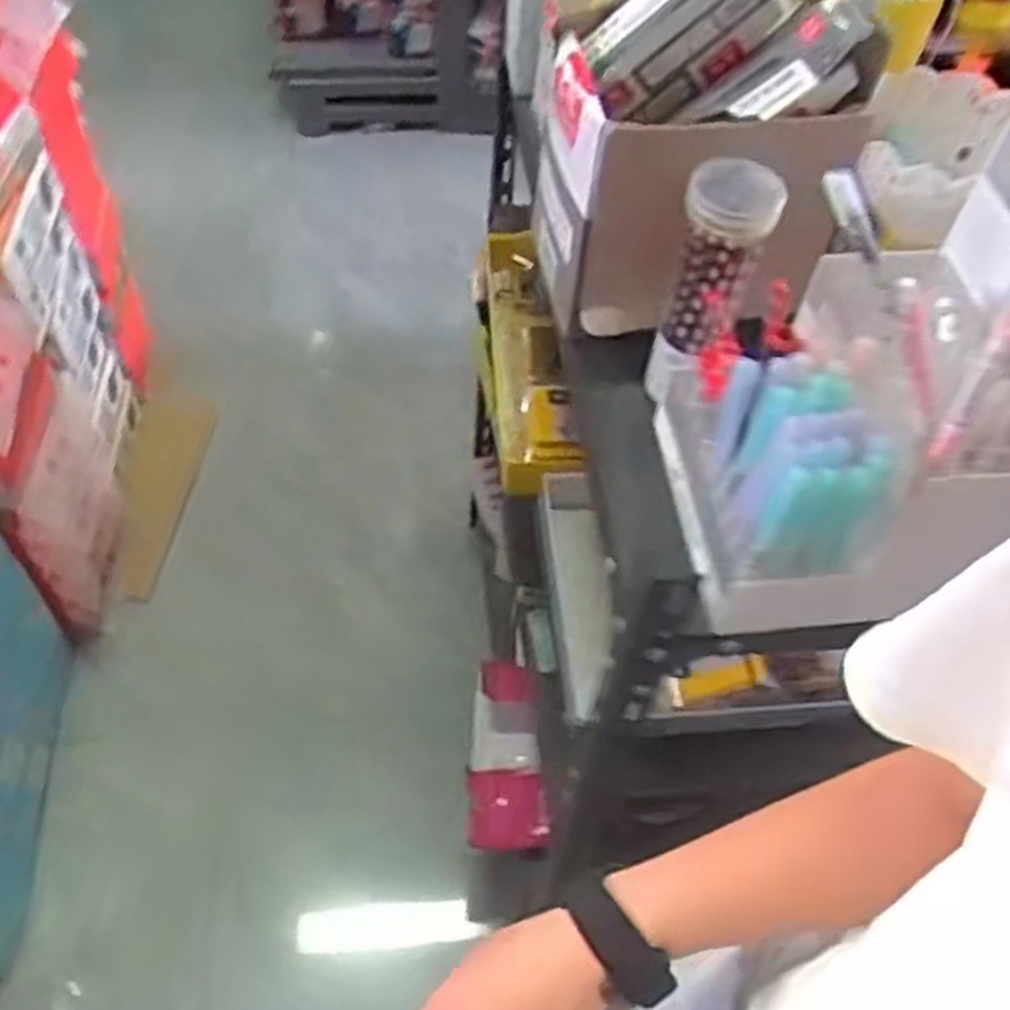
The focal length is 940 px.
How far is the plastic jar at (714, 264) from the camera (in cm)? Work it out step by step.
Endpoints: (759, 162), (648, 397)
Physical span ≈ 17.6 cm
Apparent span = √((759 - 648)² + (397 - 162)²) = 260 px
Distance = focal length × physical span / apparent span = 940 × 17.6 / 260 = 63.6 cm
